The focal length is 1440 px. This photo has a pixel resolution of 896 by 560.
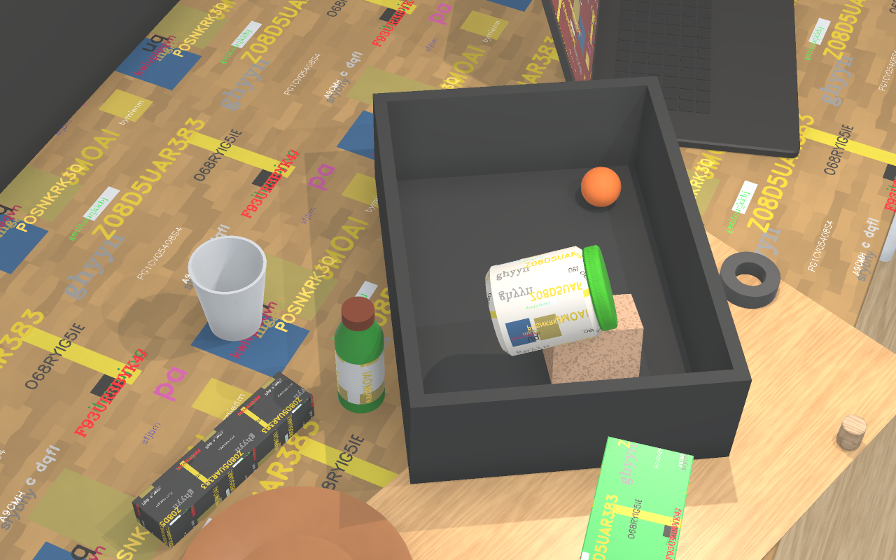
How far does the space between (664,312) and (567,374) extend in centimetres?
14.7

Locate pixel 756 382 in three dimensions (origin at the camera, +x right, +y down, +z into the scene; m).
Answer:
(0.301, 0.100, 1.408)

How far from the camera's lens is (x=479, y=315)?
1452 mm

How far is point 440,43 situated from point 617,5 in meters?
0.226

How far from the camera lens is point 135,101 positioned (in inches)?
65.17

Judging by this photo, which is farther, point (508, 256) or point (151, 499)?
point (508, 256)

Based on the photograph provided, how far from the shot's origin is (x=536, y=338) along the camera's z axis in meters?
1.291

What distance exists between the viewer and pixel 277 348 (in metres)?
1.426

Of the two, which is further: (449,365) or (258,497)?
(449,365)

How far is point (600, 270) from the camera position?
1275 mm

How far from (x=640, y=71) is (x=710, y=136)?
0.418ft

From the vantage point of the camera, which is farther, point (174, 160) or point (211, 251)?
point (174, 160)

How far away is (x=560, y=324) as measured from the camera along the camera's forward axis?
4.202 feet

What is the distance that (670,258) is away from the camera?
1.464m

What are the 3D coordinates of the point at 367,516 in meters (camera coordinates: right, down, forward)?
(-0.072, 0.211, 1.285)

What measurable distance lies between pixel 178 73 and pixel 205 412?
0.490m

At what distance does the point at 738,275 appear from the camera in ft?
4.914

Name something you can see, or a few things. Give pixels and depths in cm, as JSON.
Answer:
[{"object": "bottle", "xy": [360, 357], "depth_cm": 131.1}, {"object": "cylinder", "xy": [851, 432], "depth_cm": 133.7}]
